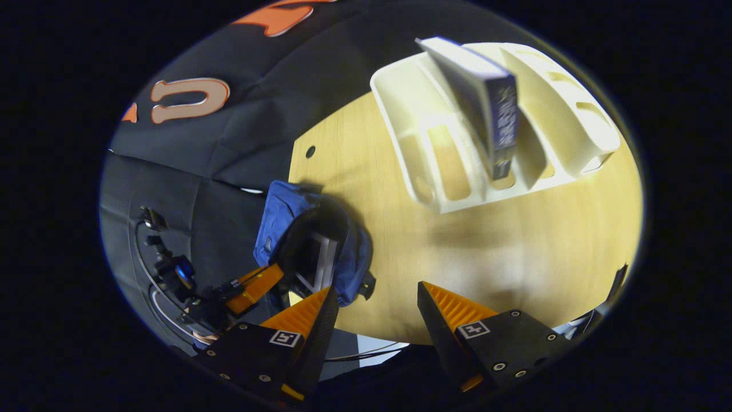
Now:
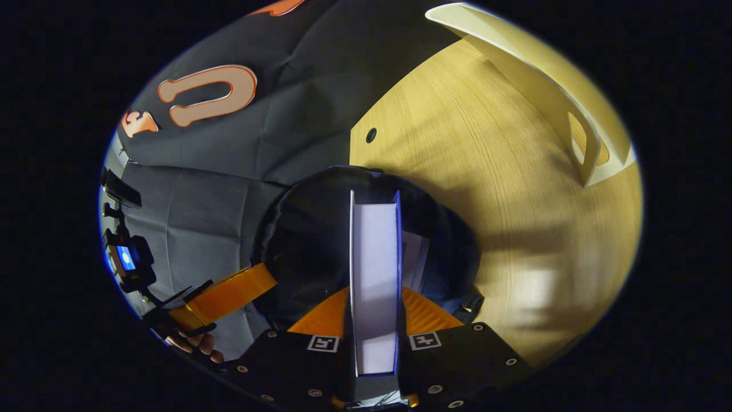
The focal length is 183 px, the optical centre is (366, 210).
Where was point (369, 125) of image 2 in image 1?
[310, 142]
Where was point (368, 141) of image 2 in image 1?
[307, 156]
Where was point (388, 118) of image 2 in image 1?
[326, 139]
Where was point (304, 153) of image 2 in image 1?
[251, 157]
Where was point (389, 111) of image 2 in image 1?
[328, 134]
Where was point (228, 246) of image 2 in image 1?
[181, 238]
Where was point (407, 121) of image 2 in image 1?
[338, 146]
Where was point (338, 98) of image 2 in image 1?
[290, 115]
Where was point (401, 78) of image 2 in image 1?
[345, 105]
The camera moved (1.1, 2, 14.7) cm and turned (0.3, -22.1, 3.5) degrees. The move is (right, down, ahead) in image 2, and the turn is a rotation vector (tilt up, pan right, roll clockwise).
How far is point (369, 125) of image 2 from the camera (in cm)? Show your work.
In image 1: (310, 142)
Lens distortion: too large to triangulate
Depth by eye ≈ 53.8 cm
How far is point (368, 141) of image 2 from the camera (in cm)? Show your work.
In image 1: (307, 156)
Lens distortion: too large to triangulate
Depth by eye ≈ 53.0 cm
